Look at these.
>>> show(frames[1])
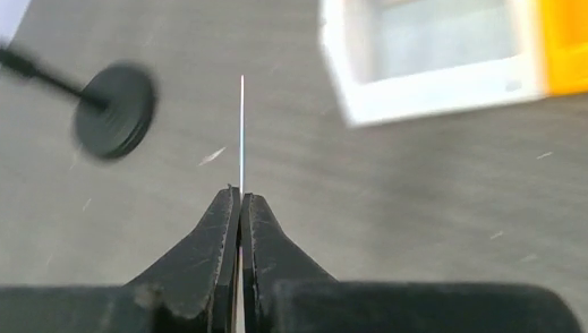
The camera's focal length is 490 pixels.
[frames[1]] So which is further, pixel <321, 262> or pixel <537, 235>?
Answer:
pixel <321, 262>
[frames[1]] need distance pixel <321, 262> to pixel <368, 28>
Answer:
approx. 178 millimetres
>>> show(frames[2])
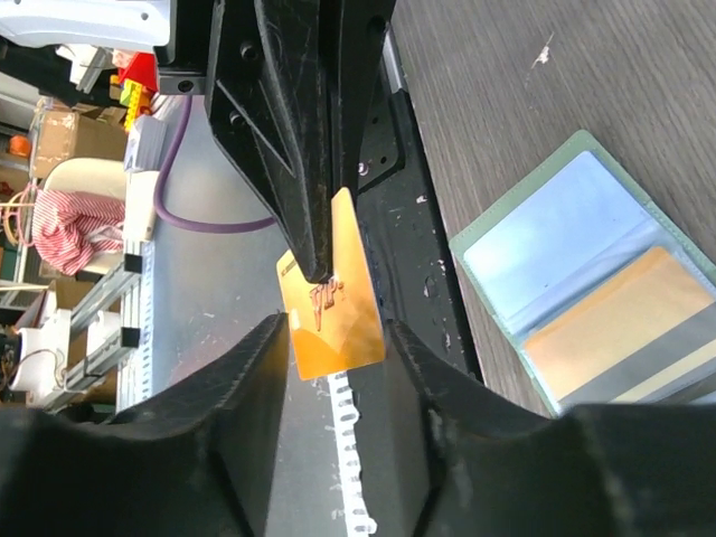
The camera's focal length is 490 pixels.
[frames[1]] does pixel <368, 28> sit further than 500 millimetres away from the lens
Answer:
nope
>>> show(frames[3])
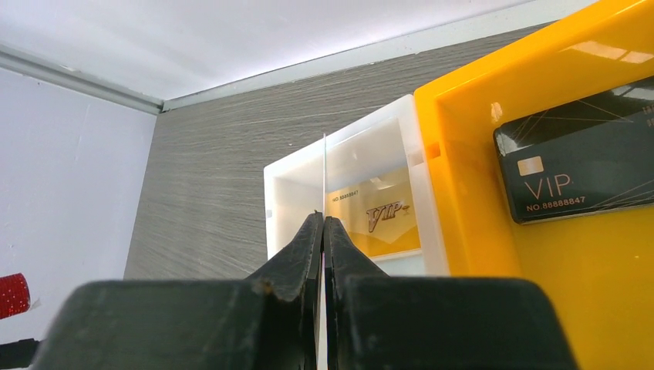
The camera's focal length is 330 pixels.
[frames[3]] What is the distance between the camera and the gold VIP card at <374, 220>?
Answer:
approx. 225 millimetres
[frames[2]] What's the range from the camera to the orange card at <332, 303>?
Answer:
approx. 167 millimetres
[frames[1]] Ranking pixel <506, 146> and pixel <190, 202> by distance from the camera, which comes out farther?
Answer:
pixel <190, 202>
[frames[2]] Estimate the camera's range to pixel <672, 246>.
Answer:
approx. 233 millimetres
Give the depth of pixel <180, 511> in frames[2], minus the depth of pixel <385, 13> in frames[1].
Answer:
-329 millimetres
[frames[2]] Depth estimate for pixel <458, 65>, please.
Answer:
approx. 358 millimetres
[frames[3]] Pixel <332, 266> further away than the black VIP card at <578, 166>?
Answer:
nope
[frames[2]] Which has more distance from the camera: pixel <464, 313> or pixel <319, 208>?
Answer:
pixel <464, 313>
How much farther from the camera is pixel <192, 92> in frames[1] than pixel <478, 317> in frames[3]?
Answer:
434 millimetres
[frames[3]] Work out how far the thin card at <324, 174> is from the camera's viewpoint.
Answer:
approx. 227 millimetres
